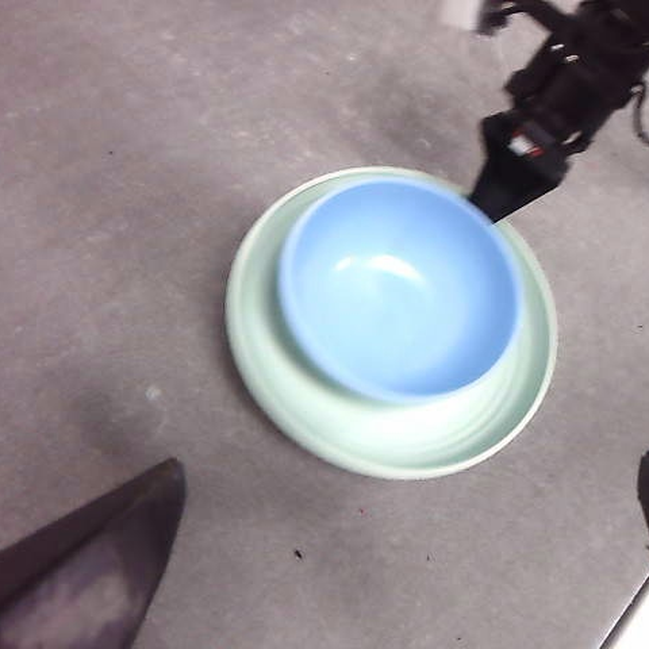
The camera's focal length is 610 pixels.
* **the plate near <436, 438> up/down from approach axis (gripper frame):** down: 4.9 inches
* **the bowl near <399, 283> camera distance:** 16.5 inches
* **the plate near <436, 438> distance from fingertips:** 9.9 inches
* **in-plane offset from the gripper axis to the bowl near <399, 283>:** left: 0.4 inches, then down: 1.9 inches
